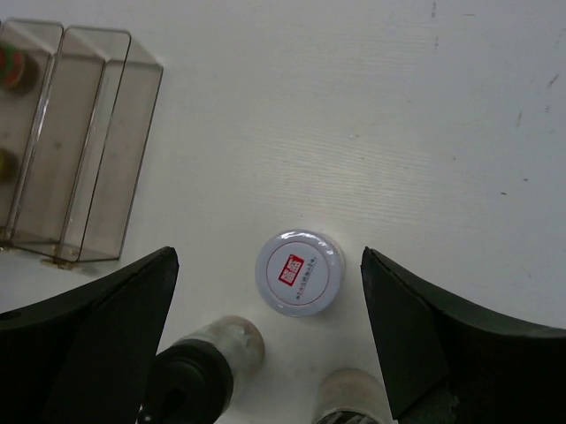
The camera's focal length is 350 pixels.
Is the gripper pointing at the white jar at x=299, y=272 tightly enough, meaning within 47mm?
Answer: No
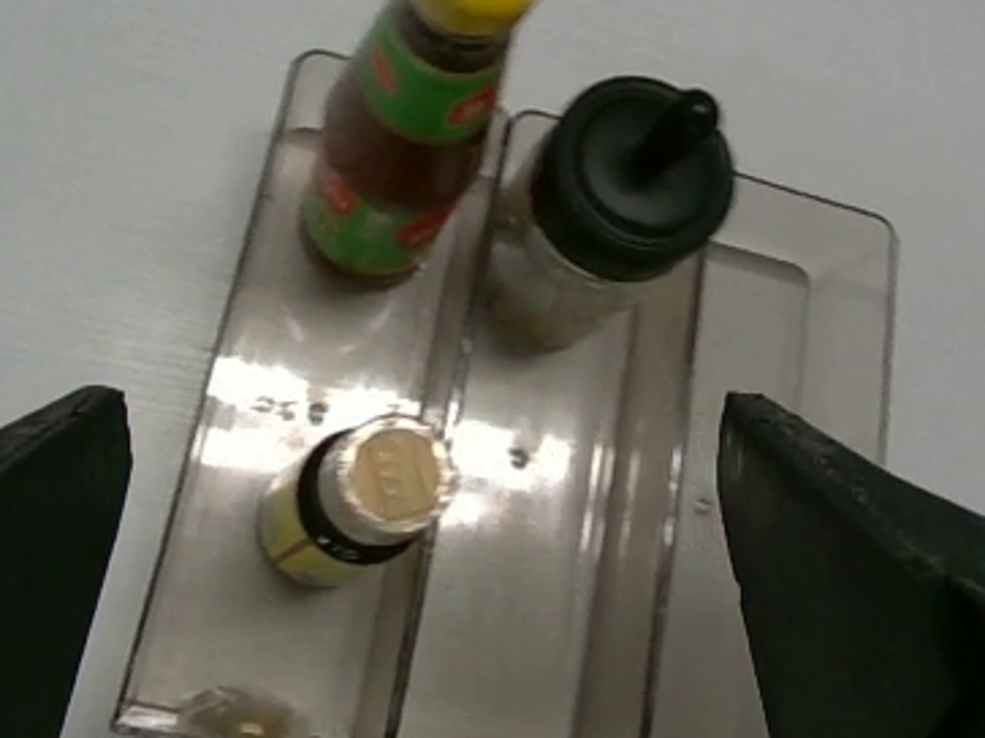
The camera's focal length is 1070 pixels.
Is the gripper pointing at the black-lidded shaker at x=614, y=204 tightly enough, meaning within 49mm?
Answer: No
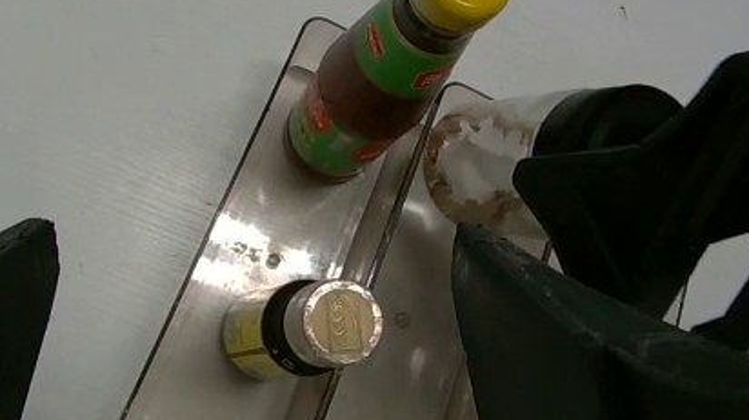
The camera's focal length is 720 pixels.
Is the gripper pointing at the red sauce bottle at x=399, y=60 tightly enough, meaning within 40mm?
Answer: No
